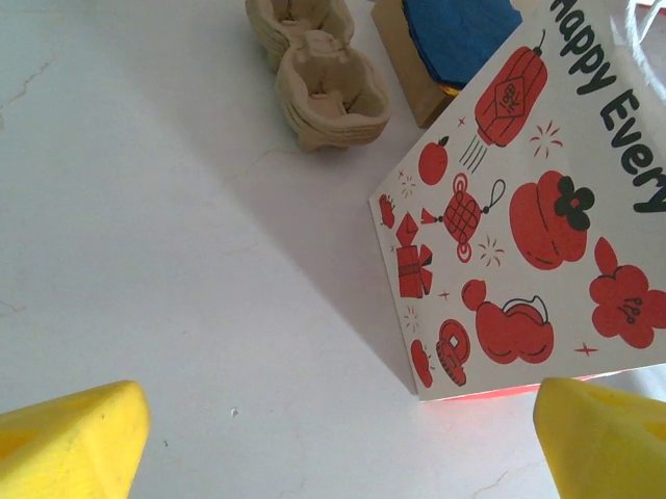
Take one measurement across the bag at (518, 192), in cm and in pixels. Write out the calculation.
Real size ≈ 22.6 cm
Edge pixels: (518, 28), (518, 386)
Apparent size = 386 - 28 = 358 px
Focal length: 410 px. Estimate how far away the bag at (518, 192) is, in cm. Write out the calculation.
Depth = focal length × real size / apparent size = 410 × 22.6 / 358 = 25.9 cm
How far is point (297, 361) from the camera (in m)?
0.339
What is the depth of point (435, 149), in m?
0.330
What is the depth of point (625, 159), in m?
0.197
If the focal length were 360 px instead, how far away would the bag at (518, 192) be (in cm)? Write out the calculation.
Depth = focal length × real size / apparent size = 360 × 22.6 / 358 = 22.7 cm
